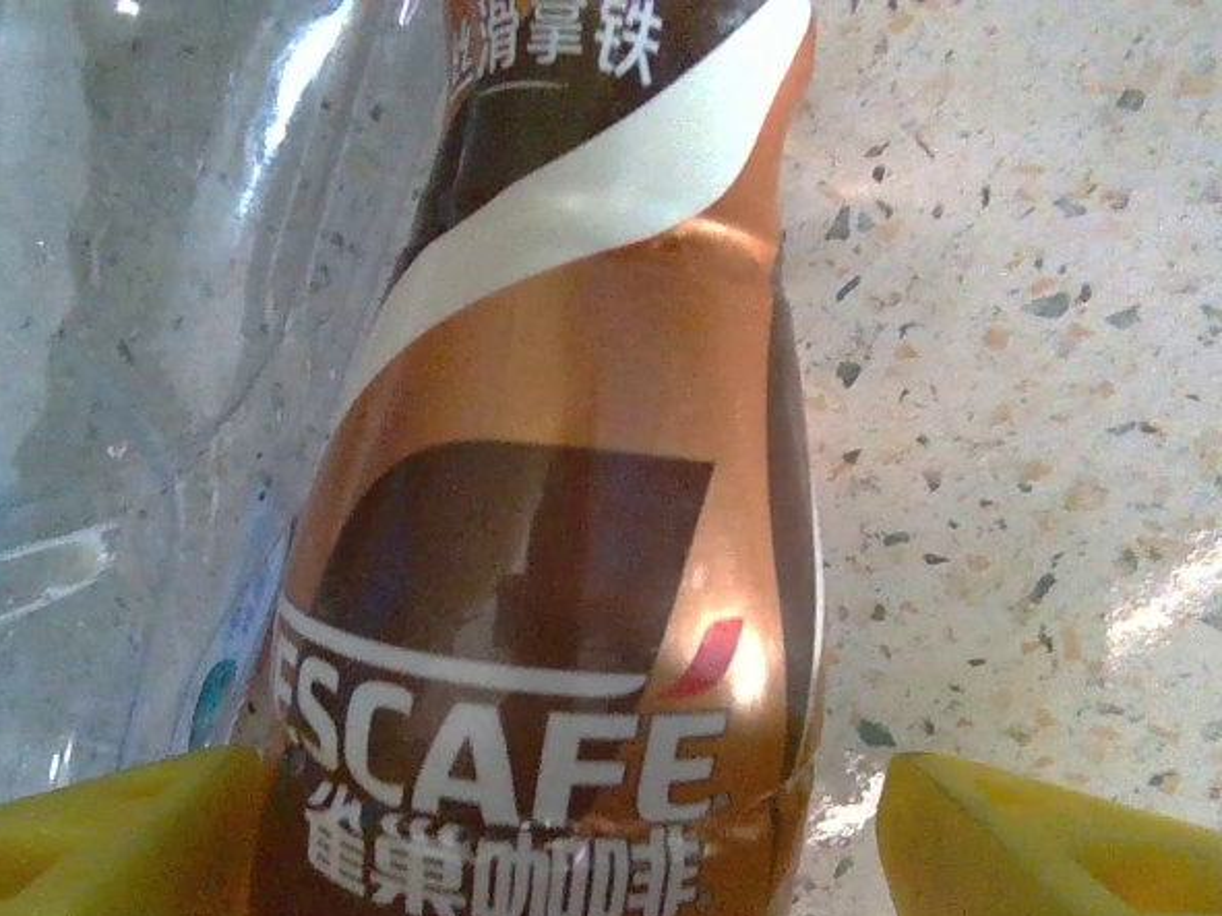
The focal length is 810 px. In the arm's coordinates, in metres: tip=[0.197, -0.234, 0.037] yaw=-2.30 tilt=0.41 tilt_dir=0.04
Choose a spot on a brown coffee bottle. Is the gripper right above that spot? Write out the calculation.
Brown coffee bottle: pixel (548, 683)
Going straight down, the gripper lands at: (571, 790)
Gap right in the picture ≈ 0.007 m, ignoring height (the point only appears left of the landing spot because of the viewpoint)
Gap up in the picture ≈ 0.027 m
Picture right, in the arm's axes = (cos(yaw), sin(yaw)) = (cos(-2.30), sin(-2.30)) = (-0.666, -0.746)
Picture up, in the arm's axes = (-sin(yaw), cos(yaw)) = (0.746, -0.666)
Move = gap right · picture right + gap up · picture up = 0.007 · (-0.666, -0.746) + 0.027 · (0.746, -0.666) = (0.015, -0.023) m
Goal = tip + move = (0.197, -0.234) + (0.015, -0.023) = (0.212, -0.257) m
Length of the move = √(0.015² + (-0.023)²) = 0.027 m
Lined up (within 0.02 m)? 0.027 ≥ 0.02, so no
